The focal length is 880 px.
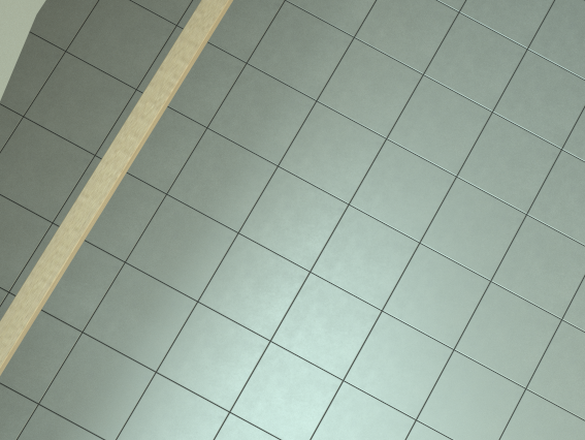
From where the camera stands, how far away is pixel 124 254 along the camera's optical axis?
360cm

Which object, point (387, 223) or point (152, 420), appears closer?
point (152, 420)

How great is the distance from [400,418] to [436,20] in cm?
169

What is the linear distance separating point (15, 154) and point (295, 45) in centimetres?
120

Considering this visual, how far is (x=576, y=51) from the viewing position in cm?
397

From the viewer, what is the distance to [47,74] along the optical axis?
3.91 metres

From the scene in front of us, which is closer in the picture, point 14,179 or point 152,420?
point 152,420

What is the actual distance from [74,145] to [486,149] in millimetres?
1648

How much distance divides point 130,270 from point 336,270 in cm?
81

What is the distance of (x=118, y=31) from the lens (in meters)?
3.99

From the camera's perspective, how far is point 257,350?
3.44 metres

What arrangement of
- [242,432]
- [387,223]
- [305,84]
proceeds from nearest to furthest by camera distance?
[242,432]
[387,223]
[305,84]

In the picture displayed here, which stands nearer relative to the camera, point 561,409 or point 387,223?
point 561,409

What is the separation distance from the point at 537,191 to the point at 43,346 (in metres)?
2.05

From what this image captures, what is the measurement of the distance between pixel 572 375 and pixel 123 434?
1766mm

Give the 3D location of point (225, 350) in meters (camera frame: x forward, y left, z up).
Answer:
(3.44, 0.26, -0.49)

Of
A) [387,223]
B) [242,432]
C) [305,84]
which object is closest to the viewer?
[242,432]

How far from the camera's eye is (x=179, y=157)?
12.4 feet

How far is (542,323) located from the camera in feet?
11.4

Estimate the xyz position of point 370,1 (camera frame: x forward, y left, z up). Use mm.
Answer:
(4053, -334, 857)

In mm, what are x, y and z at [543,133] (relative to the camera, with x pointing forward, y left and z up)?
(3815, -1032, 341)

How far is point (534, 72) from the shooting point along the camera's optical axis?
3928mm

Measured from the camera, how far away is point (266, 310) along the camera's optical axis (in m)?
3.50
